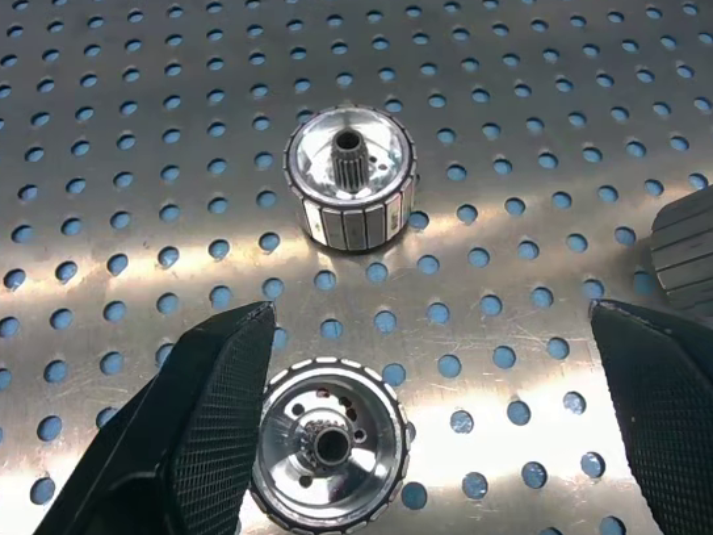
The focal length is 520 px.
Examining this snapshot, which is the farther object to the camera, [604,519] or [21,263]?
[21,263]

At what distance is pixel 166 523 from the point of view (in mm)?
62

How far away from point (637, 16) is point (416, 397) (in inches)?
7.90

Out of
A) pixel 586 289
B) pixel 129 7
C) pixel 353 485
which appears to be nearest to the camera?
pixel 353 485

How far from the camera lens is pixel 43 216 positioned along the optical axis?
191 mm

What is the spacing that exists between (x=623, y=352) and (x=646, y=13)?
0.211m

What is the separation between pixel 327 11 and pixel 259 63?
41 millimetres

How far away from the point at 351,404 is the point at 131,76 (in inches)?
6.84

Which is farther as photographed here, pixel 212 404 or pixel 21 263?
pixel 21 263

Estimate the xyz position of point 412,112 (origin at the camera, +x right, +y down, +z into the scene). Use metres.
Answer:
(0.023, -0.062, 0.205)

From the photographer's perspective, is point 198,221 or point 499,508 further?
point 198,221

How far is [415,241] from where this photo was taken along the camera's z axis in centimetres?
18.5

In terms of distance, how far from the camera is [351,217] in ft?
0.530

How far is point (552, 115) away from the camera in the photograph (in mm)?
205

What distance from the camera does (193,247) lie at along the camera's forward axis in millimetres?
185

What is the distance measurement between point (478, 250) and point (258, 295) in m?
0.079

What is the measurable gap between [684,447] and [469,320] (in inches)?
4.04

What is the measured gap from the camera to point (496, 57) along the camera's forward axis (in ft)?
0.716

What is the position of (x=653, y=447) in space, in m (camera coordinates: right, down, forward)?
(0.046, 0.028, 0.079)

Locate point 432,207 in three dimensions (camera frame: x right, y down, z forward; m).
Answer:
(0.028, -0.022, 0.190)

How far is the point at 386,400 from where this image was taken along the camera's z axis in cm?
13.7

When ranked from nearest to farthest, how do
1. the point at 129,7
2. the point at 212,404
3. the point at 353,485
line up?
the point at 212,404
the point at 353,485
the point at 129,7

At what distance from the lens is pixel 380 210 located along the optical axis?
16.3 cm
